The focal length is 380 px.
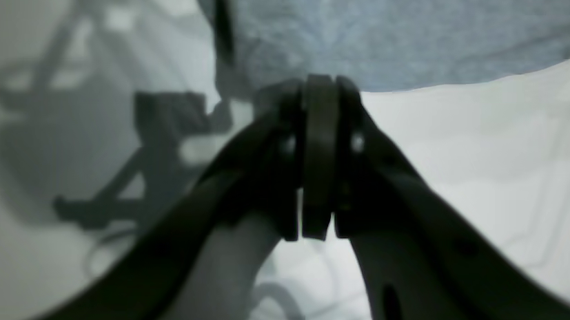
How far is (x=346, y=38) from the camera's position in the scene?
22.4cm

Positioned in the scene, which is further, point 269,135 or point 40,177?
point 40,177

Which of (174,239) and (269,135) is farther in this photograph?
(269,135)

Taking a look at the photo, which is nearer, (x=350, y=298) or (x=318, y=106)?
(x=318, y=106)

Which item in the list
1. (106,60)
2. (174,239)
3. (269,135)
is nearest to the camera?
(174,239)

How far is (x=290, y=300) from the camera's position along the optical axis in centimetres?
30.2

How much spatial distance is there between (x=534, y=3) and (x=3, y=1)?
0.34 meters

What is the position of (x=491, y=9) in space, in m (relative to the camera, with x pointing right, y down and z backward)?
(0.138, -0.100, -0.234)

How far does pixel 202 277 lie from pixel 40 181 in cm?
23.8

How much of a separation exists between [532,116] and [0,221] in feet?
1.28

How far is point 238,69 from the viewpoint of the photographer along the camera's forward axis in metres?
0.24

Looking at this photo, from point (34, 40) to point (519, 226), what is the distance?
0.38 metres

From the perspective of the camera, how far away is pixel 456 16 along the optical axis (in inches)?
9.10

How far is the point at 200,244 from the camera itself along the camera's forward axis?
0.07m

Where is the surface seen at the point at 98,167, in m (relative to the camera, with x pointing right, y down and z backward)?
(-0.122, 0.004, -0.257)

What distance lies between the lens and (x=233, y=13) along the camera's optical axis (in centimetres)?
22.4

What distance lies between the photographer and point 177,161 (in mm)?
261

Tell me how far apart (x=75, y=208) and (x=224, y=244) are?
22.6 cm

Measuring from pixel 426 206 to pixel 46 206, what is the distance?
263 mm

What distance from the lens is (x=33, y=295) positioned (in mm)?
273

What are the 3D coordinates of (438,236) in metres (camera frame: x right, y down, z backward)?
(0.027, 0.013, -0.065)

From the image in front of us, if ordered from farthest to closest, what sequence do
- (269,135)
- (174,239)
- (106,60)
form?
(106,60) > (269,135) > (174,239)

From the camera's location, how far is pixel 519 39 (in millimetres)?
246
